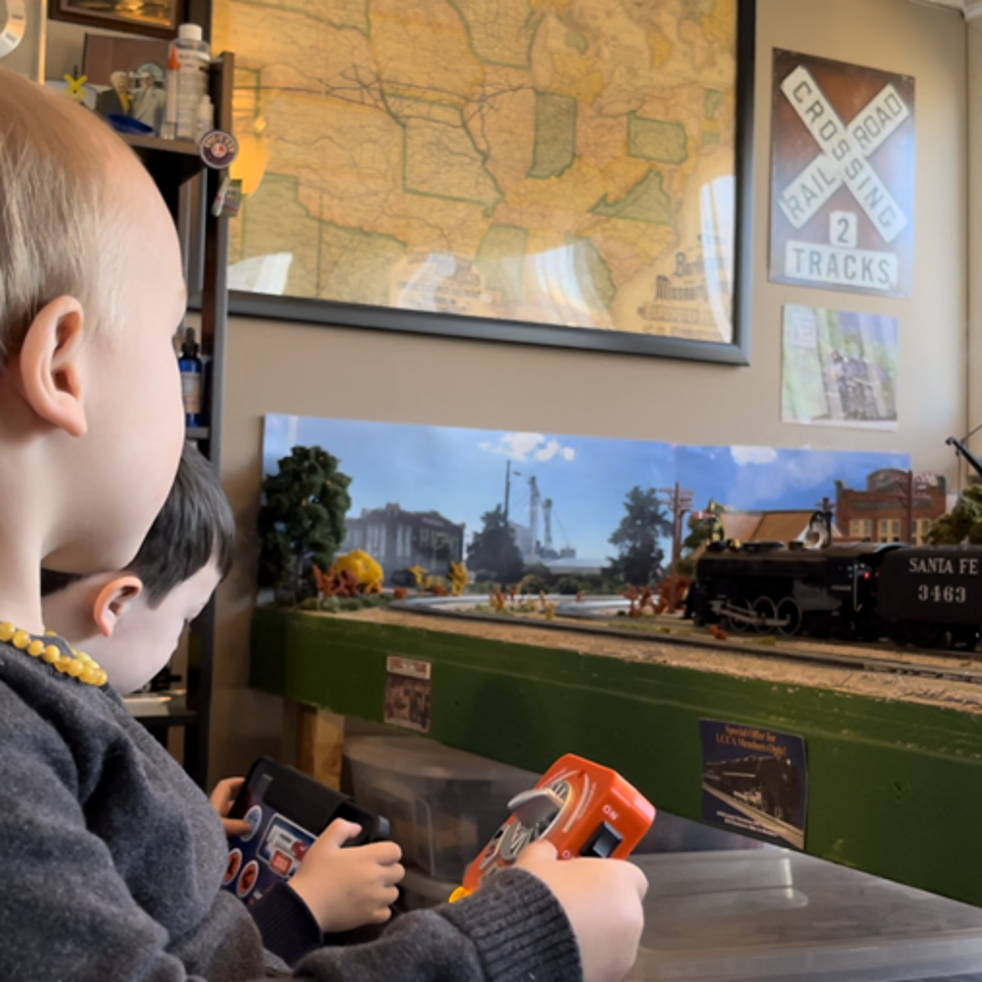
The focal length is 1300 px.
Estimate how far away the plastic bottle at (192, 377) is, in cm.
208.4
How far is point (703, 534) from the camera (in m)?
2.150
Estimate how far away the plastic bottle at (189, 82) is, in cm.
206.2
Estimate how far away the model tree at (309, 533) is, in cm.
234.8
